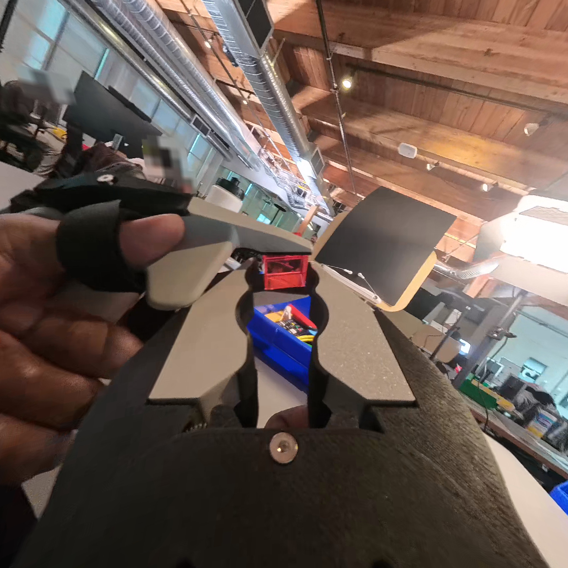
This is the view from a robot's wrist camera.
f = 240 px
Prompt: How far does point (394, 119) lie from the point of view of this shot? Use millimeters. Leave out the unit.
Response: 3347

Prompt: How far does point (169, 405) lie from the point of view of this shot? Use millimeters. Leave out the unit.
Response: 62

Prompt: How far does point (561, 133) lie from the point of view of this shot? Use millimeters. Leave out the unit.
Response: 2438

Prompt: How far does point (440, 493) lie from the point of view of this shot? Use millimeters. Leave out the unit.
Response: 45

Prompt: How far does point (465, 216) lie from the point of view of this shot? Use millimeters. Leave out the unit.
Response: 4359

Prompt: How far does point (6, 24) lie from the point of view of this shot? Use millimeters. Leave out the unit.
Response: 2003

